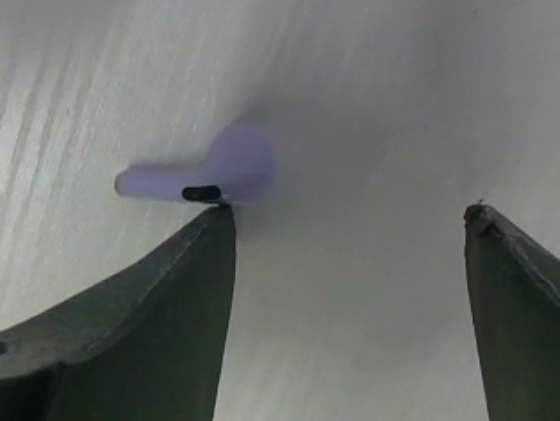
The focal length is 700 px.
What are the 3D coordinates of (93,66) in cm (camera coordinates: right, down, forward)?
(-3.8, -2.9, 14.4)

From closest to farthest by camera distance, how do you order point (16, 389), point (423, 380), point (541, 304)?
point (16, 389), point (541, 304), point (423, 380)

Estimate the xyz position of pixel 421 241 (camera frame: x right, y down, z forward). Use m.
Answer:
(0.033, 0.007, 0.158)

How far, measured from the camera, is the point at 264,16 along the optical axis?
14.2 cm

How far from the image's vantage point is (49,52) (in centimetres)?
14.3

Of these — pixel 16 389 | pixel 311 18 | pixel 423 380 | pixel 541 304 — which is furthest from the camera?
pixel 423 380

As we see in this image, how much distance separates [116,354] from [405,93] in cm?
9.1

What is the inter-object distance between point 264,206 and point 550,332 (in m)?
0.08

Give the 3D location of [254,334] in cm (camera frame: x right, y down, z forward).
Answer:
(-0.5, 2.8, 16.4)

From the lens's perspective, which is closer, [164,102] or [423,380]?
[164,102]

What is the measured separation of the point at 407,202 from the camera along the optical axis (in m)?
0.15

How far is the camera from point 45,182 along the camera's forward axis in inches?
5.96

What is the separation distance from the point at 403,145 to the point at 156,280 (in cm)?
6.9

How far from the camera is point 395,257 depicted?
0.16 metres

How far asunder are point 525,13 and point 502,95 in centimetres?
1.8

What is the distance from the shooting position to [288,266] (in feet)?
0.52

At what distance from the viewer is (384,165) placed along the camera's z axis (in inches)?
5.99

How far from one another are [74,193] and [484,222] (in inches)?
3.35

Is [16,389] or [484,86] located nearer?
[16,389]

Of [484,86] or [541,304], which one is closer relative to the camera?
[541,304]

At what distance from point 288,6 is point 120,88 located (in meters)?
0.04

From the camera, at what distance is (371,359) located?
0.17m

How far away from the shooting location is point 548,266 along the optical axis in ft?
0.34
